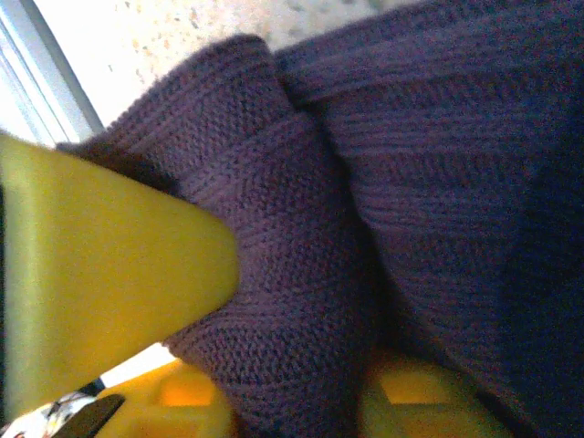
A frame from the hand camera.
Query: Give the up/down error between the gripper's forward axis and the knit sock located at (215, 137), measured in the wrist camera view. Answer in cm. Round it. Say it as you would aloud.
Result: Up by six centimetres
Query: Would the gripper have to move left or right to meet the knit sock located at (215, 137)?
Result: Left
